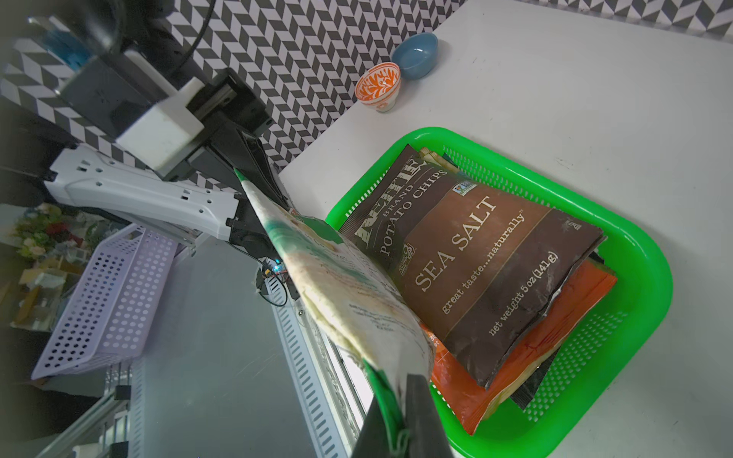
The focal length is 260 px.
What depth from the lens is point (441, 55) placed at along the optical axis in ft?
2.027

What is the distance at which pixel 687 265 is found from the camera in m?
0.295

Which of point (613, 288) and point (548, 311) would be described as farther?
point (613, 288)

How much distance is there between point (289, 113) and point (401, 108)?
290 mm

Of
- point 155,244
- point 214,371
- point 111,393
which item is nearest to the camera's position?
point 214,371

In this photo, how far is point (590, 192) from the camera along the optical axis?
36.6 centimetres

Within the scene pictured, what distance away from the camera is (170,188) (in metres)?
0.367

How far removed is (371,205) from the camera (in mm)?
352

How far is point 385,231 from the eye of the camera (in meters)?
0.317

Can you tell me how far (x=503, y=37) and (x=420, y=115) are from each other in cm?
24.9

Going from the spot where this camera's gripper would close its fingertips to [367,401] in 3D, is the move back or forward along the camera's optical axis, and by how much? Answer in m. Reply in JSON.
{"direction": "back", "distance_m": 0.019}

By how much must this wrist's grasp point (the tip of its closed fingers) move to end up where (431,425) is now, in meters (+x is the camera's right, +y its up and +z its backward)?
(0.011, 0.008, 0.032)

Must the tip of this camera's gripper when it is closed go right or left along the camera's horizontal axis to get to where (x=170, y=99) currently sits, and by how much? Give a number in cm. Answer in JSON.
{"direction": "left", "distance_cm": 13.3}

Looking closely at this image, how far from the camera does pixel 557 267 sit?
0.757 ft

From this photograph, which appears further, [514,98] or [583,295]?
[514,98]

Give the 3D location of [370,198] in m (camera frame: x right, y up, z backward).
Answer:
(-0.019, 0.053, -0.361)

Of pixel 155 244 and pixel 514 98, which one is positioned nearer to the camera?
pixel 514 98

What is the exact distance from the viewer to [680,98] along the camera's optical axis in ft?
1.237

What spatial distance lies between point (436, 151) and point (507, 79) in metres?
0.256

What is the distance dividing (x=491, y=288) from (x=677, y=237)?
0.265m

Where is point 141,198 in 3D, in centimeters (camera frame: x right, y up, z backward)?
(-33.2, 5.2, -34.7)

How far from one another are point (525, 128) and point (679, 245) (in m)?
0.258

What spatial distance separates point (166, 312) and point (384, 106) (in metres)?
0.688

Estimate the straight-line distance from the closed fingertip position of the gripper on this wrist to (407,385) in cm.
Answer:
2.3

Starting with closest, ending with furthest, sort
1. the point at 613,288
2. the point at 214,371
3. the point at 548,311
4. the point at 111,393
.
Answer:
the point at 548,311 < the point at 613,288 < the point at 214,371 < the point at 111,393

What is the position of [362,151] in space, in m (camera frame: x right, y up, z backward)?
(-0.050, 0.185, -0.580)

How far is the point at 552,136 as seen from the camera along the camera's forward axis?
0.423m
